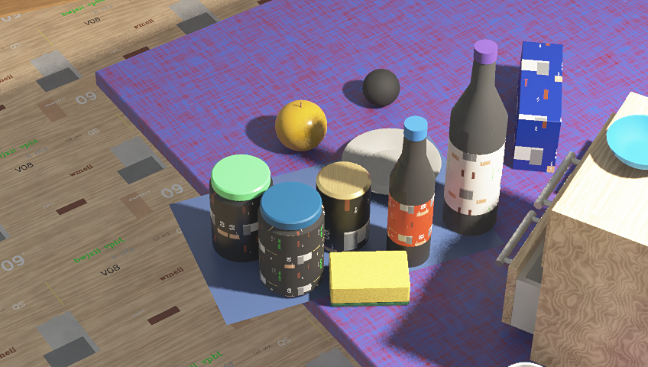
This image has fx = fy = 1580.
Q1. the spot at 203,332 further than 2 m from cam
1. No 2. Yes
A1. 2

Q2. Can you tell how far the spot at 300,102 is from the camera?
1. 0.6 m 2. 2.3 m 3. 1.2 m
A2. 2

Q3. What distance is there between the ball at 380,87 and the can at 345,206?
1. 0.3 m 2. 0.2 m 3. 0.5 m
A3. 1

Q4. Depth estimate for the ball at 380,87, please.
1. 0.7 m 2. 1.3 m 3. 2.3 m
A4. 3

